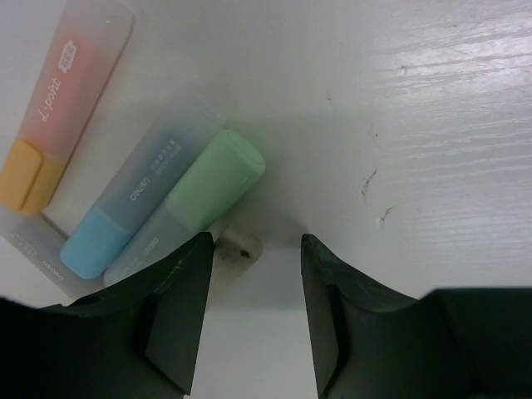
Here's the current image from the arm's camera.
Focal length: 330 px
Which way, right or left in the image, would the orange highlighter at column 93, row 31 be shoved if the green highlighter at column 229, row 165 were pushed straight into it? Left.
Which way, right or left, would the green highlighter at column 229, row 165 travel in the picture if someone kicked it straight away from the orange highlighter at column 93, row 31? Right.
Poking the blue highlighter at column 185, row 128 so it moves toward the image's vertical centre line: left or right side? Left.
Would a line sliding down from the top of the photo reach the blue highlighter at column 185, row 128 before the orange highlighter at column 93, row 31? No.
